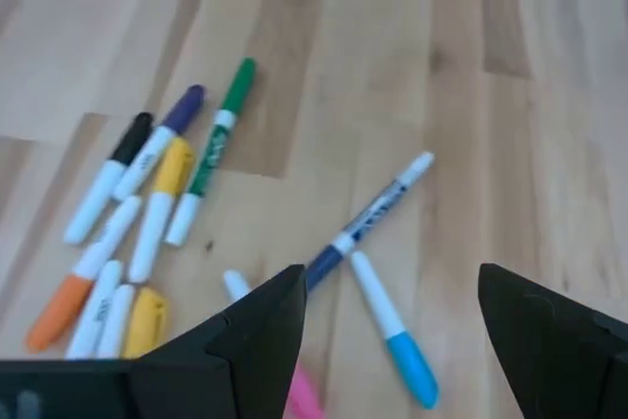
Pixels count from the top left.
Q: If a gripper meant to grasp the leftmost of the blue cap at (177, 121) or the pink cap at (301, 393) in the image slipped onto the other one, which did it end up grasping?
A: the pink cap
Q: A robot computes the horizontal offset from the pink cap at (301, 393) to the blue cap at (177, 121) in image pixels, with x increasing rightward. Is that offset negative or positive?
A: negative
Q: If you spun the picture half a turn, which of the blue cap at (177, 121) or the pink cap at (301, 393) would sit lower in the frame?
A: the blue cap
